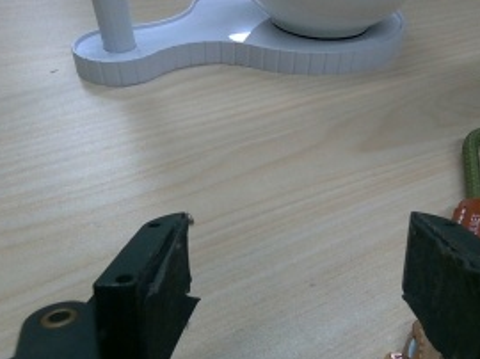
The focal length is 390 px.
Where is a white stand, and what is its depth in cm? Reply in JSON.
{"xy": [223, 31], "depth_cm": 26.7}
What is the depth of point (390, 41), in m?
0.269
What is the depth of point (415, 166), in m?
0.193
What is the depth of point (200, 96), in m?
0.230
